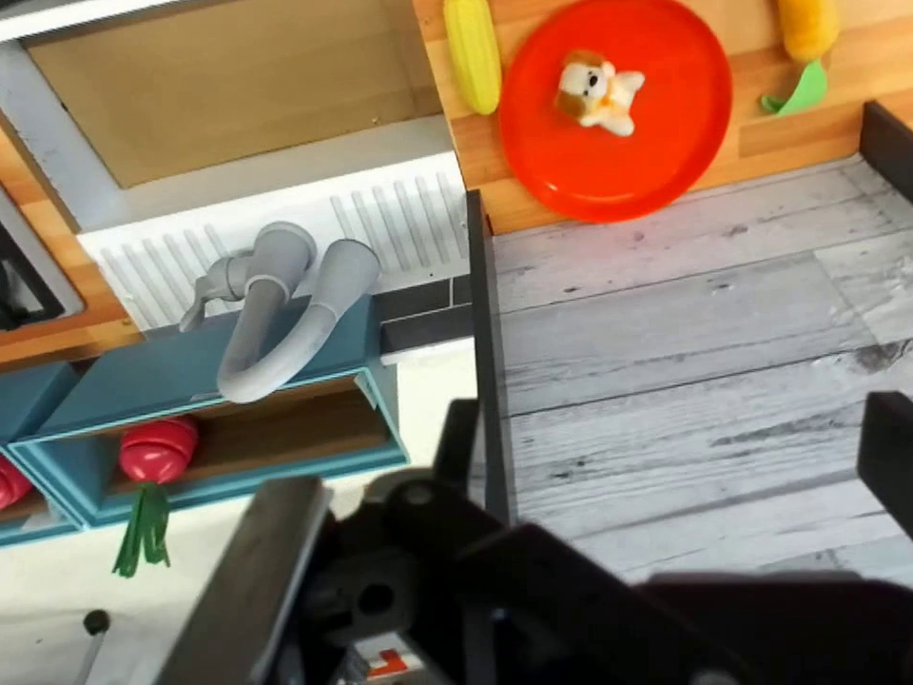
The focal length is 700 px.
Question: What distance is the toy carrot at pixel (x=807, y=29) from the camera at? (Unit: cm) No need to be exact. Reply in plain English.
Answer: The camera is separated from the toy carrot at pixel (x=807, y=29) by 50 centimetres.

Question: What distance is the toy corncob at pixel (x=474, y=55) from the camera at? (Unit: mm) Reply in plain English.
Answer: The toy corncob at pixel (x=474, y=55) has a depth from the camera of 495 millimetres.

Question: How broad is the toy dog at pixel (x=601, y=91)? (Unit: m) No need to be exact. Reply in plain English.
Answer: The toy dog at pixel (x=601, y=91) has a width of 0.06 metres.

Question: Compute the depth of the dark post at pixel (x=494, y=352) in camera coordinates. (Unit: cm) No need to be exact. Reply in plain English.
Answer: From where the picture was taken, the dark post at pixel (x=494, y=352) is about 42 centimetres away.

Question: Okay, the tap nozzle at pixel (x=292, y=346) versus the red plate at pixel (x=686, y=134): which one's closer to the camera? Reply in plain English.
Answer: Comparing how far the tap nozzle at pixel (x=292, y=346) and the red plate at pixel (x=686, y=134) are from the camera, the nearer is the tap nozzle.

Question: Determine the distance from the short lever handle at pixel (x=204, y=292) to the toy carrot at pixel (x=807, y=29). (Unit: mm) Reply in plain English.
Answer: The straight-line distance between the short lever handle at pixel (x=204, y=292) and the toy carrot at pixel (x=807, y=29) is 493 millimetres.

